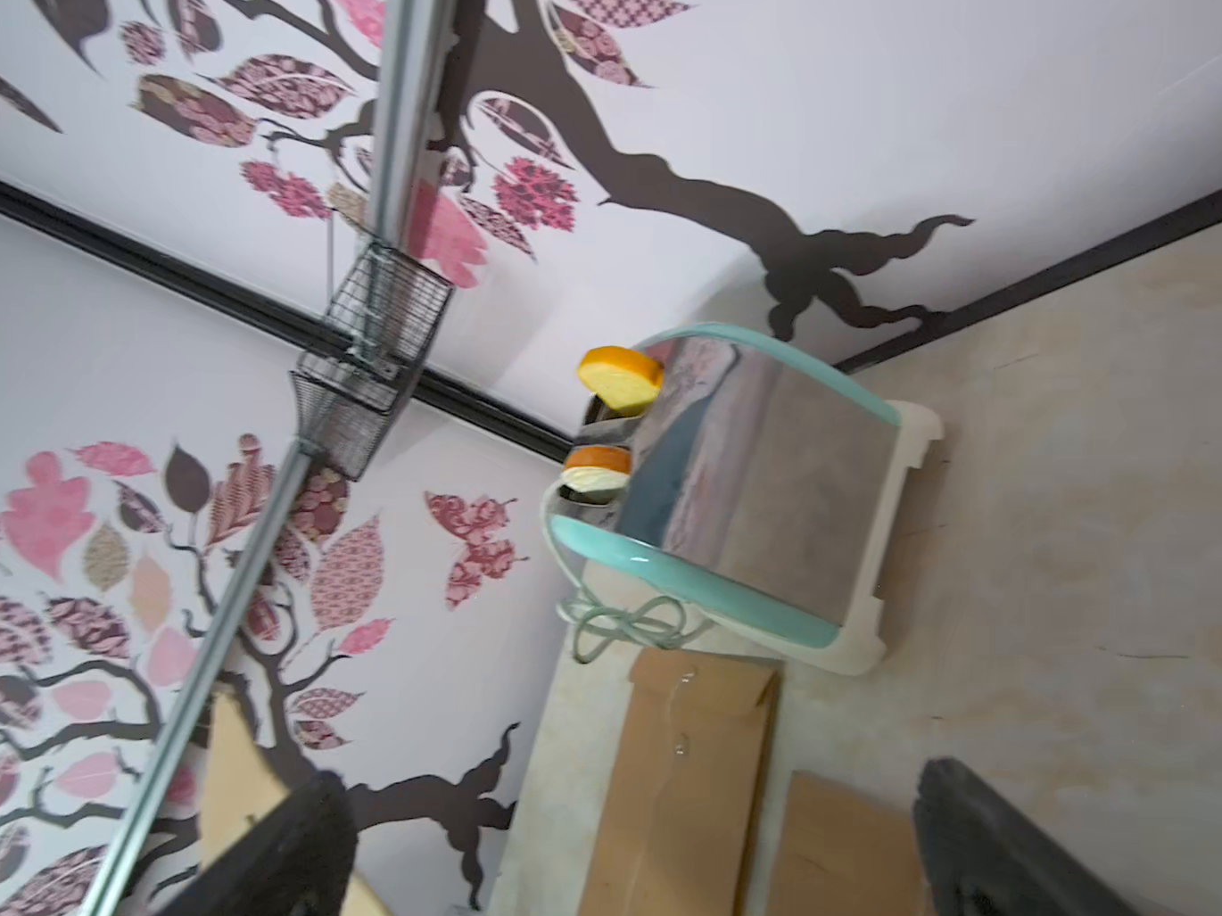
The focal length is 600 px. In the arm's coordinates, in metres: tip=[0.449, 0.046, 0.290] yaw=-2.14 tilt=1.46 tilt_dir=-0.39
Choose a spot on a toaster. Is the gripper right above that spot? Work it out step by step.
Toaster: at (761, 499)
Spot straight below the gripper: below the image
Error right in the image: about -0.087 m
Error up in the image: about 0.235 m
Image right, in the arm's axes = (cos(yaw), sin(yaw)) = (cos(-2.14), sin(-2.14)) = (-0.539, -0.842)
Image up, in the arm's axes = (-sin(yaw), cos(yaw)) = (0.842, -0.539)
Move = error right * image right + error up * image up = -0.087 * (-0.539, -0.842) + 0.235 * (0.842, -0.539) = (0.245, -0.053) m
Target = tip + move = (0.449, 0.046) + (0.245, -0.053) = (0.694, -0.007) m
Distance to move = sqrt(0.245^2 + (-0.053)^2) = 0.251 m
Lined up (within 0.02 m)? 0.251 >= 0.02, so no
